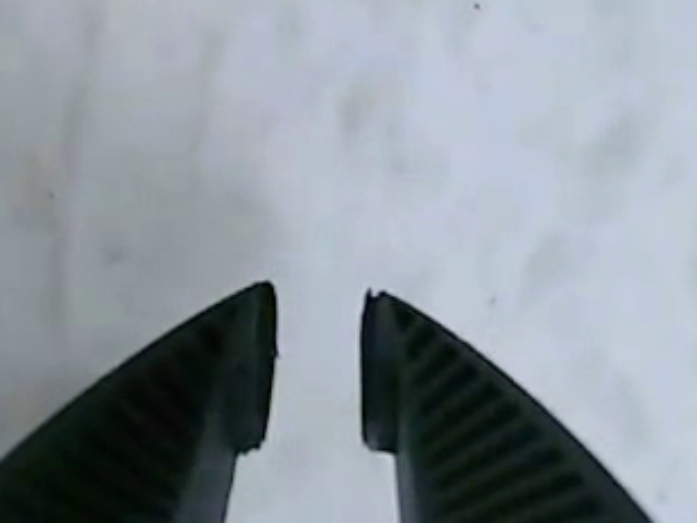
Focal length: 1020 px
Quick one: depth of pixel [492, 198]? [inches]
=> 6.8
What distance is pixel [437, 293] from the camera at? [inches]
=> 6.7
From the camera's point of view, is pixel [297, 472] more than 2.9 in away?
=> Yes
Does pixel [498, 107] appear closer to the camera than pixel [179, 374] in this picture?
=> No
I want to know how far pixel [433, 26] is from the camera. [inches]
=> 6.8
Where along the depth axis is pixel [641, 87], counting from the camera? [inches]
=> 7.0
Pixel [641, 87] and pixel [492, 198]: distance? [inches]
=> 1.3
